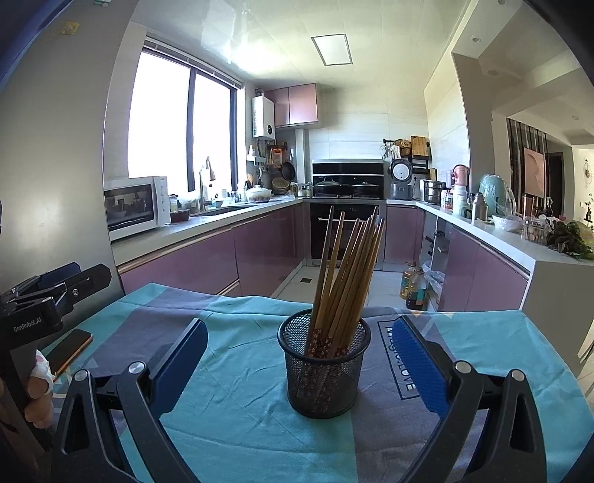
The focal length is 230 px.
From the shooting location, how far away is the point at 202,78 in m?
1.54

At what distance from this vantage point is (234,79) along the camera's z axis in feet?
6.07

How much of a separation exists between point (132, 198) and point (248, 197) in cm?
142.7

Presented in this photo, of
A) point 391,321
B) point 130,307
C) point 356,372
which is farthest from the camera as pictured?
point 130,307

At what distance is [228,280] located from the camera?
122.6cm

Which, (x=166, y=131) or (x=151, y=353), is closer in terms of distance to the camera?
(x=151, y=353)

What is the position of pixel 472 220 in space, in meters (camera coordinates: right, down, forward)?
(0.938, -0.197, 0.954)

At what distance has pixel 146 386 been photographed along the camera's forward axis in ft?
0.18

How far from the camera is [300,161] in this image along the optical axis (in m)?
2.82

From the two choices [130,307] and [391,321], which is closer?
[391,321]

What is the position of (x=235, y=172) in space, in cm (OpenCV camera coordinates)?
(-70.1, -94.6, 236.8)

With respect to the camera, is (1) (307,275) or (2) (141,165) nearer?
(2) (141,165)

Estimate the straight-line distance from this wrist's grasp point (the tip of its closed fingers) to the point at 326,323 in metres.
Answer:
0.12

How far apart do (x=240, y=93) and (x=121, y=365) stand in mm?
2757

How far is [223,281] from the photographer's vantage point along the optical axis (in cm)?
116.7

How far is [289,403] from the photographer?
0.735ft

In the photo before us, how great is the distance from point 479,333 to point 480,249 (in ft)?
2.29

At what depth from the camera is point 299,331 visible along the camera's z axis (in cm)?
23.6

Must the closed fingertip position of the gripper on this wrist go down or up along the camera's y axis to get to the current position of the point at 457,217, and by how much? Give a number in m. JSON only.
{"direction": "up", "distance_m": 0.260}

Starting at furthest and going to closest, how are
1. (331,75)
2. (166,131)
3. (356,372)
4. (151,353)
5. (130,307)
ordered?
(331,75) > (166,131) > (130,307) > (151,353) > (356,372)

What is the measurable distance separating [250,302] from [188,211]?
958mm

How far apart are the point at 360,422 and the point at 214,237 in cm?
104.2

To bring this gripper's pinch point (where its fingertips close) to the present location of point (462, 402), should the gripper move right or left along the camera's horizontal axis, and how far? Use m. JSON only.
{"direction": "right", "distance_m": 0.049}

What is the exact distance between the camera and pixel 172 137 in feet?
4.68

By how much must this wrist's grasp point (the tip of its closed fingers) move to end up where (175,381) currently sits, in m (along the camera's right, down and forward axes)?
(-0.048, 0.011, -0.061)

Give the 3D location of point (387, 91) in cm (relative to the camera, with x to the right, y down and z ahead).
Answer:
(115.1, -214.2, 221.4)

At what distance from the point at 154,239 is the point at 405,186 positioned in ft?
7.85
